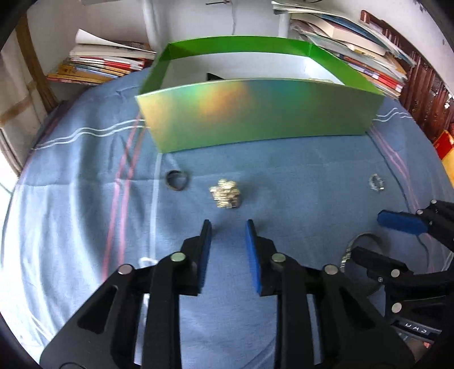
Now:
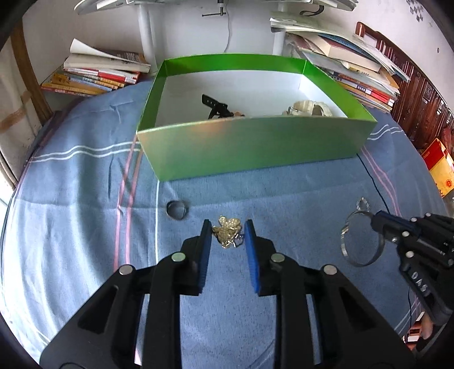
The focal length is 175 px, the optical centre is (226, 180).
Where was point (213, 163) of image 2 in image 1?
[215, 132]
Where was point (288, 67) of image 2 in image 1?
[293, 49]
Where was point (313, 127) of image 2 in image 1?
[318, 94]
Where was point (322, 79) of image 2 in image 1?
[328, 60]
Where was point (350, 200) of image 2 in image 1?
[362, 177]
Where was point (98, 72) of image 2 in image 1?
[103, 61]
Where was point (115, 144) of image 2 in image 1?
[119, 123]
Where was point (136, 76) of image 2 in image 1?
[142, 63]
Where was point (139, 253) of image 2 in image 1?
[134, 226]
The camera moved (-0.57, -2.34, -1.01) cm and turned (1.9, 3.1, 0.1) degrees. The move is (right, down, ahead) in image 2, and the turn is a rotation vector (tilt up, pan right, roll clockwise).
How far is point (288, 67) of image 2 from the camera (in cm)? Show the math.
Same point in image 1: (293, 49)
Lens distortion: too large to triangulate
Estimated depth ~ 27.2 cm
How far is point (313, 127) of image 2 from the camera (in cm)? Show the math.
Same point in image 1: (318, 94)
Lens distortion: too large to triangulate
Estimated depth ~ 14.7 cm
